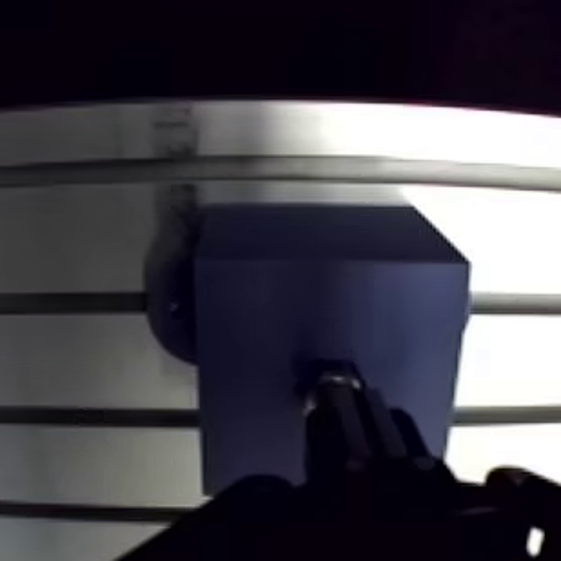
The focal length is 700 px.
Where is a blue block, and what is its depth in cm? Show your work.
Position in the image: (331, 284)
Edges: (196, 349), (460, 349)
Apparent size = 460 - 196 = 264 px
True size ≈ 7.3 cm
Depth = focal length × true size / apparent size = 700 × 7.3 / 264 = 19.4 cm
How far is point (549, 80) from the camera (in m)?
0.223
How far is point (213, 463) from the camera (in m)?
0.204
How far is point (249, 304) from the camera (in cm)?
18.4
